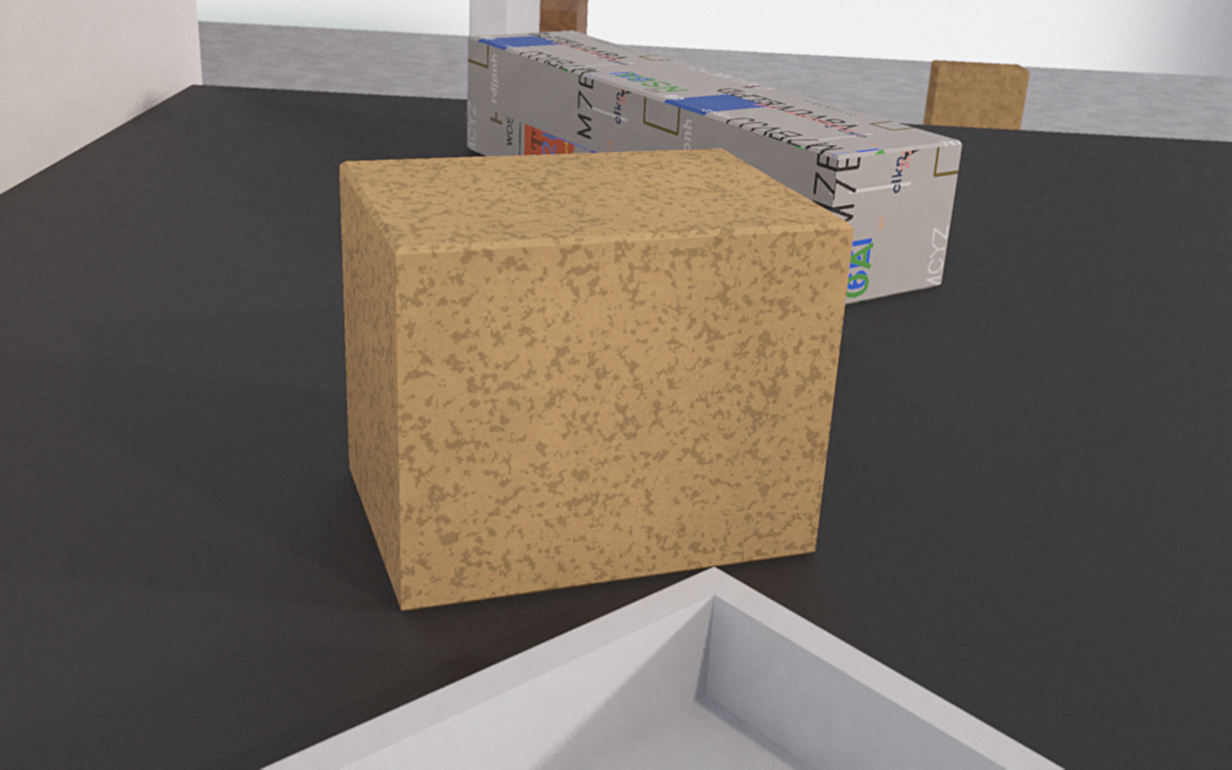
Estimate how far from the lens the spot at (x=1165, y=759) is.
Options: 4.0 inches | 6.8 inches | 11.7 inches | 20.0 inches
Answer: 6.8 inches
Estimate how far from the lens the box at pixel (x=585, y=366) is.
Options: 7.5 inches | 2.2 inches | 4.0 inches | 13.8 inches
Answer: 7.5 inches
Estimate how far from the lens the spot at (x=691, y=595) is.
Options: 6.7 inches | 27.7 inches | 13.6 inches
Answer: 6.7 inches
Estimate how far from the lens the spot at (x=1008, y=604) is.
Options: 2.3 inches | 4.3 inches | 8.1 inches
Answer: 8.1 inches
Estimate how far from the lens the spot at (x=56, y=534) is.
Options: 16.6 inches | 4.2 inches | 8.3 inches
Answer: 8.3 inches
